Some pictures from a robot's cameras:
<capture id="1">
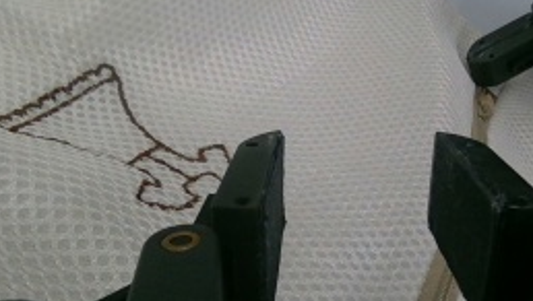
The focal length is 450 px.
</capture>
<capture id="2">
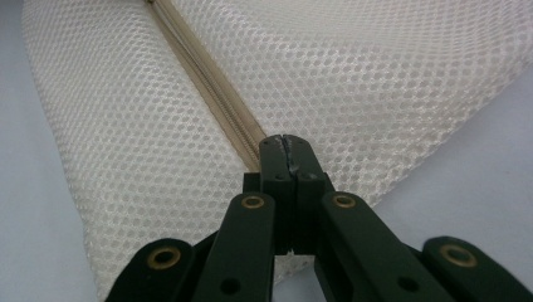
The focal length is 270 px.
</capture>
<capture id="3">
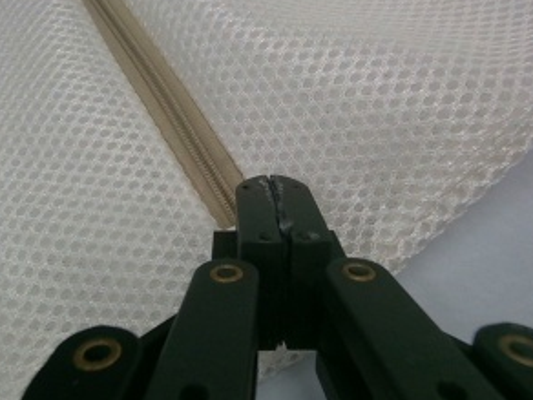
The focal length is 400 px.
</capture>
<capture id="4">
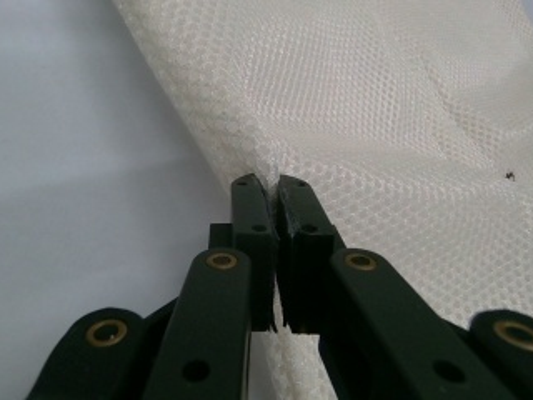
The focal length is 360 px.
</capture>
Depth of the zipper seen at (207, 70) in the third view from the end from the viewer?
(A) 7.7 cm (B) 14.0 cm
(B) 14.0 cm
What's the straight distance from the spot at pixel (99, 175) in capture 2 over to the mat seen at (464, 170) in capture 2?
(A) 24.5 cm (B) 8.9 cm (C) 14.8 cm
(C) 14.8 cm
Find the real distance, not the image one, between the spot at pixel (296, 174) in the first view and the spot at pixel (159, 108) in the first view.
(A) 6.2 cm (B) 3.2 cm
(A) 6.2 cm
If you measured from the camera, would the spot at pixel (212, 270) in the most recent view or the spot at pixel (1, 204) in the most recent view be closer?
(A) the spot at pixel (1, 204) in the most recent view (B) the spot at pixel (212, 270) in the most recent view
(B) the spot at pixel (212, 270) in the most recent view
